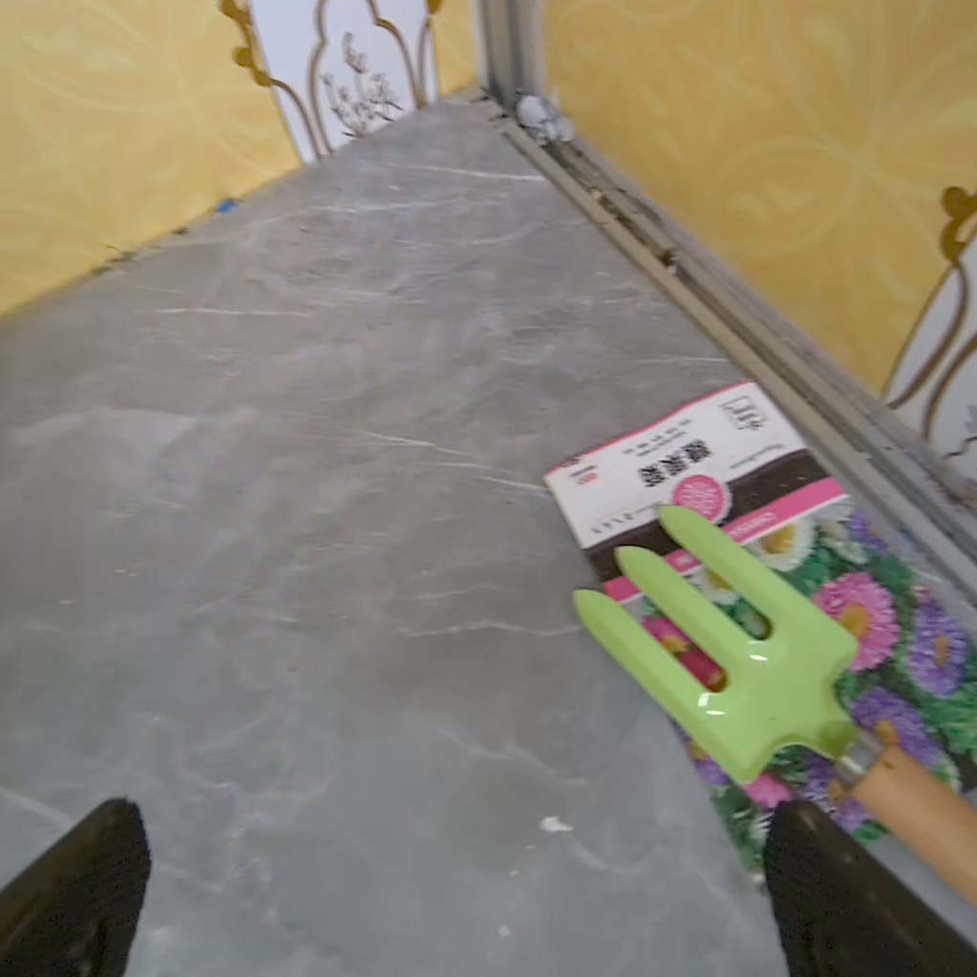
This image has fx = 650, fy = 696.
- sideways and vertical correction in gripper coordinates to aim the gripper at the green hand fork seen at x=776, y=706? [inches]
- Shift 5.0 inches to the right and 3.9 inches down.
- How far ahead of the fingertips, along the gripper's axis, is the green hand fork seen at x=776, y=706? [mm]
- 121 millimetres in the pointing direction.
